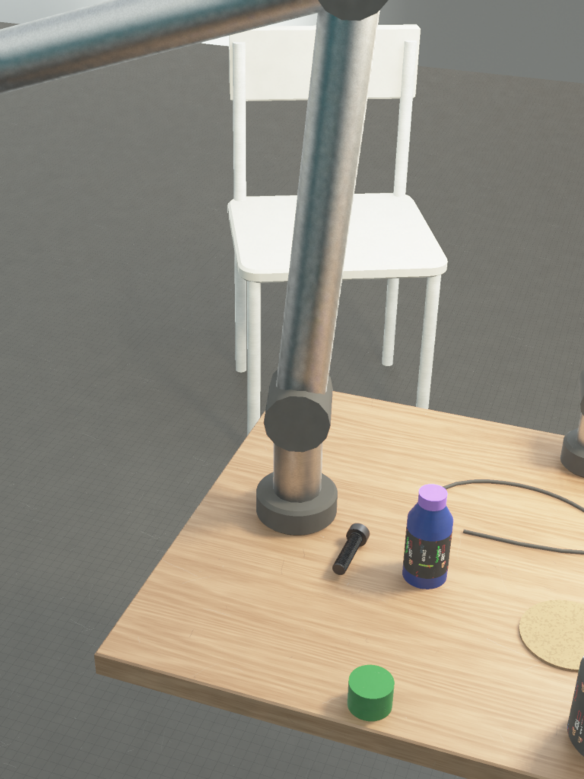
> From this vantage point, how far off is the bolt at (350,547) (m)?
I'd estimate 1.22 m.
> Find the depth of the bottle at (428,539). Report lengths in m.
It's 1.15 m away.
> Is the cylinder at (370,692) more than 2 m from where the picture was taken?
No.
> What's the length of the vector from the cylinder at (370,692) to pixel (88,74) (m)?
I get 4.61 m.
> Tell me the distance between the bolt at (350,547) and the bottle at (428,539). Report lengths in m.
roughly 0.10 m
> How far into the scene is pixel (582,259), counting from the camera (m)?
Pixel (582,259) sits about 3.43 m away.
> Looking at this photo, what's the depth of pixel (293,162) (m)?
I'd estimate 4.16 m.
